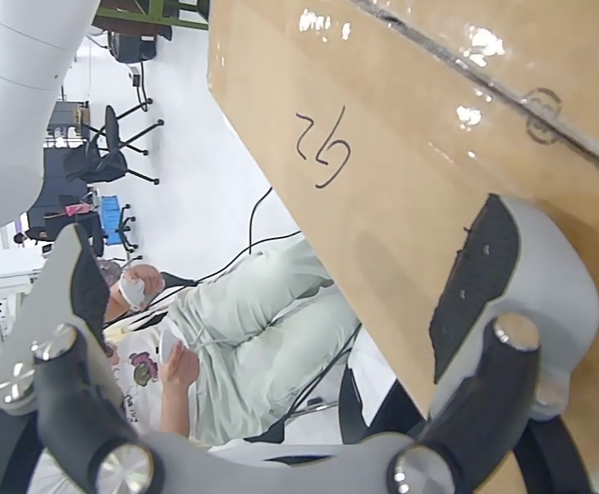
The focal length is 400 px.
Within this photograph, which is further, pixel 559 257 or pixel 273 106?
pixel 273 106

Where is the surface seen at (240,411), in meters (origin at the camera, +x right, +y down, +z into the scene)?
(-0.141, 0.375, 0.933)

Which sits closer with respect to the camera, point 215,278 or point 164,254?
point 215,278

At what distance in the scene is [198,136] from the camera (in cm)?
249.9

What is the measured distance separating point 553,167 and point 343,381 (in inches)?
36.16

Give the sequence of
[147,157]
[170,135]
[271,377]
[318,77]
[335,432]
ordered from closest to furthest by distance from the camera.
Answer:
[318,77] → [271,377] → [335,432] → [170,135] → [147,157]

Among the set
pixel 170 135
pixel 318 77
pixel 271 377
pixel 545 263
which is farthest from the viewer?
pixel 170 135

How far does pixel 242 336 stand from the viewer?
960 mm

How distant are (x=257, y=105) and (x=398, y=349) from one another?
156mm

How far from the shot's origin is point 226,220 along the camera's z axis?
7.283ft

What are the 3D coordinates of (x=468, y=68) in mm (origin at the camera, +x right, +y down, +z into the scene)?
(49, -52, 110)

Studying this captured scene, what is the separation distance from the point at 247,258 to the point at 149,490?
88.1cm

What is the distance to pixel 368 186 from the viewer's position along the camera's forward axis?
0.16 metres

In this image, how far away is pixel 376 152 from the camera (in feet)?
0.49

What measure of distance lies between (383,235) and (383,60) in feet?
0.22

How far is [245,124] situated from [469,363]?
0.21m

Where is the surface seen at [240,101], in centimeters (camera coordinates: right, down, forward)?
(-4.0, -9.5, 24.6)

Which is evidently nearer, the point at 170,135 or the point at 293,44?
the point at 293,44

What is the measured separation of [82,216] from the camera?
402.7 cm

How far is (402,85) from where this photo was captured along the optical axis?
0.432 feet

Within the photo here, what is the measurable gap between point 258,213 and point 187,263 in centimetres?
128.2

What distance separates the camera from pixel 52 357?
0.07 meters

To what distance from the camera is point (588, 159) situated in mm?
89
